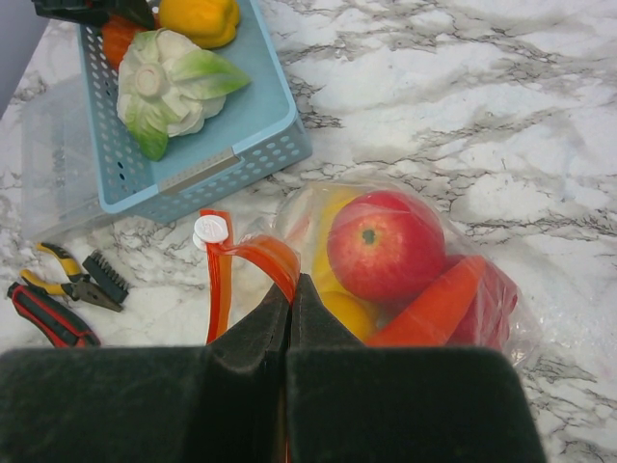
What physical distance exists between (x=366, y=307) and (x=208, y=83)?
287 mm

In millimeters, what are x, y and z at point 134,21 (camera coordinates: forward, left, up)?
(412, 195, 233)

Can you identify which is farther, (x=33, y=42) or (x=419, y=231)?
(x=33, y=42)

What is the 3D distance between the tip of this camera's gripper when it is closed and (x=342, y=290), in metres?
0.122

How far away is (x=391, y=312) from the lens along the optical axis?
0.255 metres

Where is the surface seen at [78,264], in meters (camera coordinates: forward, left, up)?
(0.457, 0.284, -0.038)

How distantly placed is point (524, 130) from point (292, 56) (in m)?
0.264

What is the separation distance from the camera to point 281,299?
4.56 inches

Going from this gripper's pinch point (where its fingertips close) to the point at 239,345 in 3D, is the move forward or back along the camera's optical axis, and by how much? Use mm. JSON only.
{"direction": "back", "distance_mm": 68}

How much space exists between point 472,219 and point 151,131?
0.339 metres

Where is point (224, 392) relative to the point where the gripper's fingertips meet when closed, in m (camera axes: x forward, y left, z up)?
(-0.105, 0.004, 0.001)

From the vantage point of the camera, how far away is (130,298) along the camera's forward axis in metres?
0.422

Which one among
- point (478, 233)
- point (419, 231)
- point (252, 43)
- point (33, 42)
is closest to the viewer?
point (419, 231)

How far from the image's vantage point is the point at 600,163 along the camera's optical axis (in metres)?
0.314

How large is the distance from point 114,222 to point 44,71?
31.7 cm

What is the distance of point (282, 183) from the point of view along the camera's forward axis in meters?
0.401

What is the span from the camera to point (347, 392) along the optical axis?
3.1 centimetres

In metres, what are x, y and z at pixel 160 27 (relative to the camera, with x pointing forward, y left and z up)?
(0.440, 0.177, 0.242)

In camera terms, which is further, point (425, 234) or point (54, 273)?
point (54, 273)

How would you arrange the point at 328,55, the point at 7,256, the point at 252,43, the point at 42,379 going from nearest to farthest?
the point at 42,379 → the point at 328,55 → the point at 252,43 → the point at 7,256

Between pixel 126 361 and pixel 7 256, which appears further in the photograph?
pixel 7 256

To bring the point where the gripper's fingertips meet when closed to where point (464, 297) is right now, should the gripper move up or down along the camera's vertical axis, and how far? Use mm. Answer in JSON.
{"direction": "down", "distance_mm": 22}

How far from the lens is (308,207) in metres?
0.377

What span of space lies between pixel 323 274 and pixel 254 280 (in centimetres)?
12.5

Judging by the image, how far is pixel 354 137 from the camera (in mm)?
389

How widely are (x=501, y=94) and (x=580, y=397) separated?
26.6cm

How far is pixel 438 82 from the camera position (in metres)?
0.377
